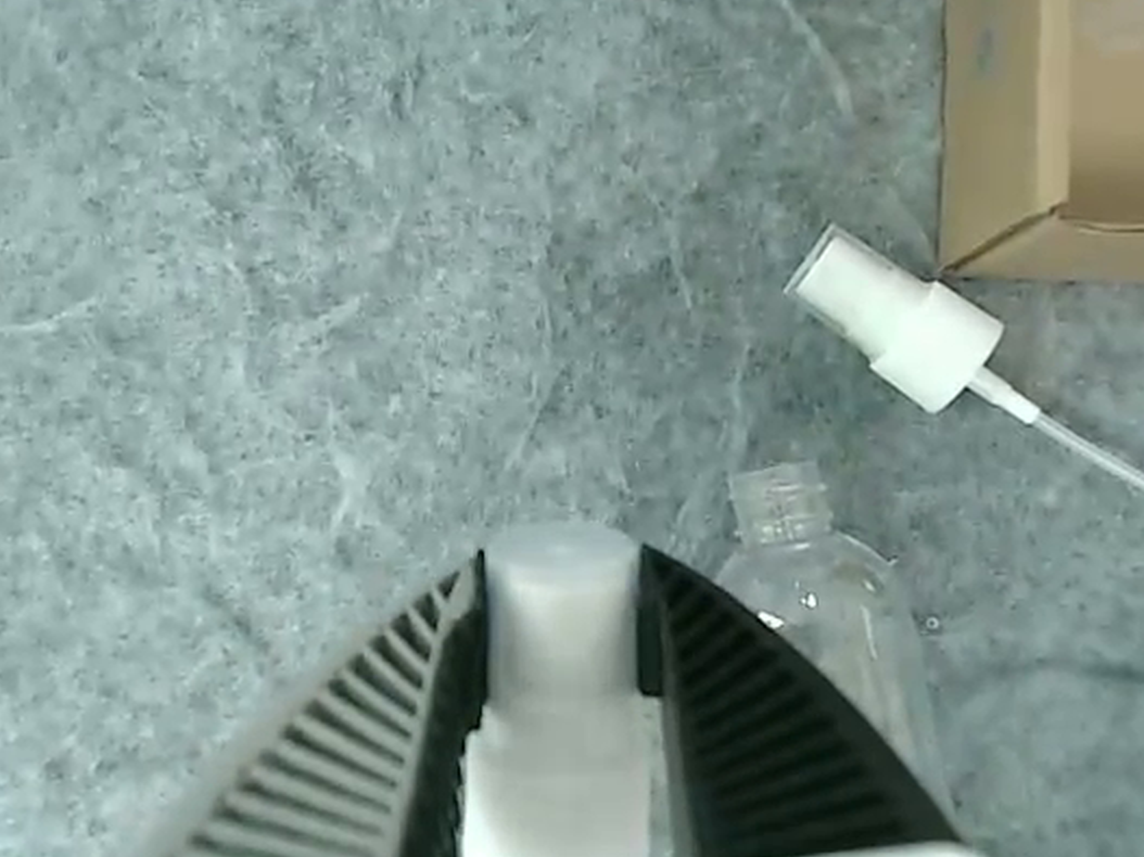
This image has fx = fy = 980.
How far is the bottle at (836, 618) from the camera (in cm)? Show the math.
True size ≈ 7.4 cm
Opposite edges: (732, 477), (936, 753)
Size in the image = sqrt((936 - 732)^2 + (753 - 477)^2) = 343 px
Depth = focal length * true size / size in the image = 980 * 7.4 / 343 = 21.1 cm
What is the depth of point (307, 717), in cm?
10.0
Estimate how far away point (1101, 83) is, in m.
0.222
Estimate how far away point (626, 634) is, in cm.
12.9
